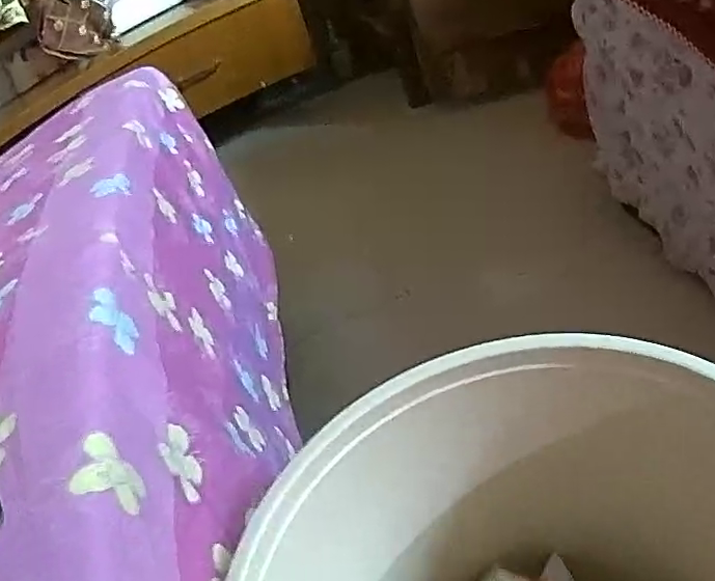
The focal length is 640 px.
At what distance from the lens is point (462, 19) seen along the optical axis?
127.5 cm

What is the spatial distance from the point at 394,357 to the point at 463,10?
82.4 centimetres

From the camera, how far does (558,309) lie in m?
0.819

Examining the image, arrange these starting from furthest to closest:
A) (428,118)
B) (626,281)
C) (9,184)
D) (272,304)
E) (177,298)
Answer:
(428,118)
(626,281)
(272,304)
(9,184)
(177,298)

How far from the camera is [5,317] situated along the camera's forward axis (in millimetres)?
334

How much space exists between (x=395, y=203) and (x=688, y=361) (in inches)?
36.36

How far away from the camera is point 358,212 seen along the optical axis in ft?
3.838

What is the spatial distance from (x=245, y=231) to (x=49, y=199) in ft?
1.100

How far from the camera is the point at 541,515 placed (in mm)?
349

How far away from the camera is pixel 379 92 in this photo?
1.613m

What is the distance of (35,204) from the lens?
478mm

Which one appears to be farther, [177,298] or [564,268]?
[564,268]

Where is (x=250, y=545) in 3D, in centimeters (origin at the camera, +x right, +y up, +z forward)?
(-4.8, -10.3, 25.3)

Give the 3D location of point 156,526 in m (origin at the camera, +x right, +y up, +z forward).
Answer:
(-0.079, -0.082, 0.223)

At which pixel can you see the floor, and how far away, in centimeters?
[458, 251], 98.4 centimeters

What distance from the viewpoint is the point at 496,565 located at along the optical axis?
1.213ft

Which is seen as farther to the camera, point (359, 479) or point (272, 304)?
point (272, 304)

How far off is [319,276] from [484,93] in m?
0.621
